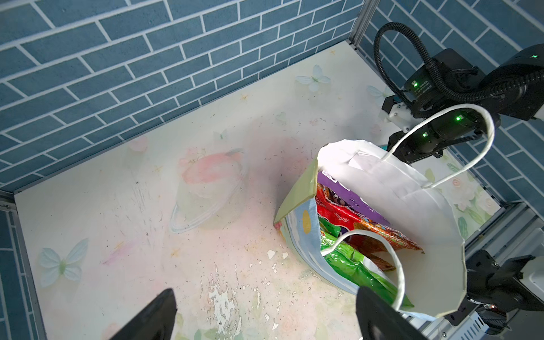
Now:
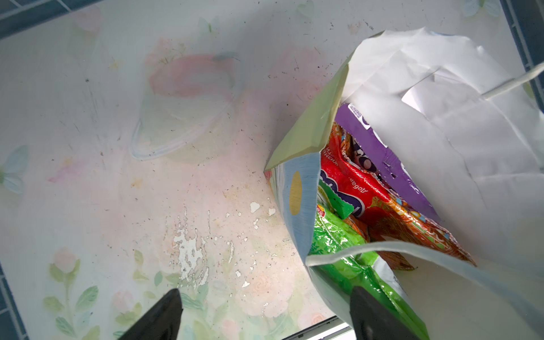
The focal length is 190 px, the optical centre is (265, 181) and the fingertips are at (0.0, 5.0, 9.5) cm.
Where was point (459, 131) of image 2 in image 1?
[382, 176]
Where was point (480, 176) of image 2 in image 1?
[402, 196]
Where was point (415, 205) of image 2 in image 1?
[376, 220]
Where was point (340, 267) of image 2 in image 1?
[342, 267]
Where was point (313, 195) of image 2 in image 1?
[316, 222]
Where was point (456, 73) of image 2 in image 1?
[366, 151]
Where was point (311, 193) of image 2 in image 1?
[315, 221]
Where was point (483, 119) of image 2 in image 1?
[388, 169]
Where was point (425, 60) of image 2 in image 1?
[351, 148]
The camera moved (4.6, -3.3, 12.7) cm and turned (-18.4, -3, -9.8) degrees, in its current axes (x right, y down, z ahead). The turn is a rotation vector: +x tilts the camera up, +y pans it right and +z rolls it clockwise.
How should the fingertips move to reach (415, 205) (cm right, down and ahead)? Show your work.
Same point in image 1: (376, 220)
Lens distortion: small, but non-square pixels can throw off triangulation
Estimated depth ≈ 18.3 cm
Right of the camera ≈ 14.4 cm
Down from the camera ≈ 2.1 cm
From the fingertips = (right, down, depth) − fingertips = (14.4, 2.1, 18.3) − (0.0, 5.0, 9.5) = (14.4, -2.9, 8.8) cm
Would closing now pinch that exact spot? no
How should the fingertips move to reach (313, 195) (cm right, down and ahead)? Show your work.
Same point in image 1: (316, 222)
Lens distortion: small, but non-square pixels can throw off triangulation
Estimated depth ≈ 11.3 cm
Right of the camera = (x − centre x) × depth ÷ focal length = (313 − 265) × 11.3 ÷ 190 = 2.9 cm
Down from the camera = (y − centre y) × depth ÷ focal length = (195 − 181) × 11.3 ÷ 190 = 0.8 cm
From the fingertips = (right, down, depth) − fingertips = (2.9, 0.8, 11.3) − (0.0, 5.0, 9.5) = (2.9, -4.2, 1.8) cm
Would closing now pinch that exact spot? no
